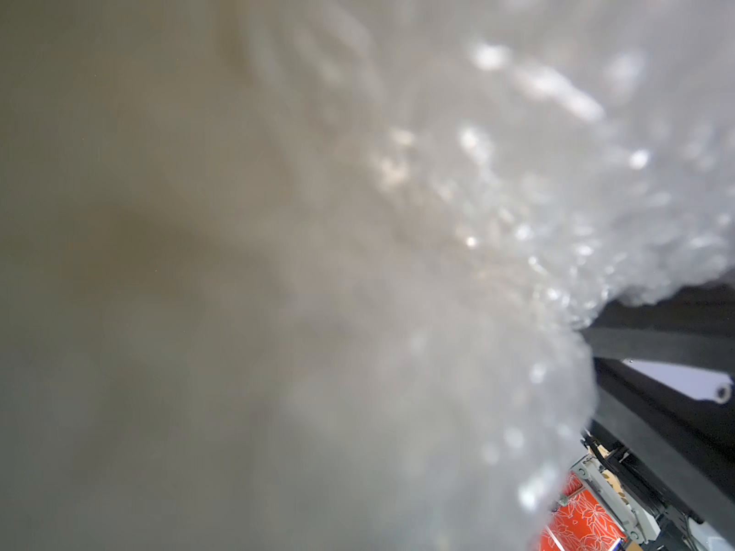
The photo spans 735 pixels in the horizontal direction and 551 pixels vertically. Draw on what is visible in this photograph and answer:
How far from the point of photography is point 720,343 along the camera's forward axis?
0.07m

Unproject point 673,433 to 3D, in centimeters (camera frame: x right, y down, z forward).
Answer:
(7.9, 3.8, 7.7)

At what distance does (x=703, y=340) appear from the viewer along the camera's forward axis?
67 mm

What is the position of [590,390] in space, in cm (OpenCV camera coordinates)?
(6.2, 3.0, 8.4)

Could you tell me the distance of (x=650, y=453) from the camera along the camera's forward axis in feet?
0.27

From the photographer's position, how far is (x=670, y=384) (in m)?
0.08

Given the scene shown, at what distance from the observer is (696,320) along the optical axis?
0.07 metres

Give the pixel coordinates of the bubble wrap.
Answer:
[513,191]

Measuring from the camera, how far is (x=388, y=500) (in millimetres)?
53

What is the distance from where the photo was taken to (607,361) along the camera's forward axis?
0.09 metres

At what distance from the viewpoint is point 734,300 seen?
0.07 meters
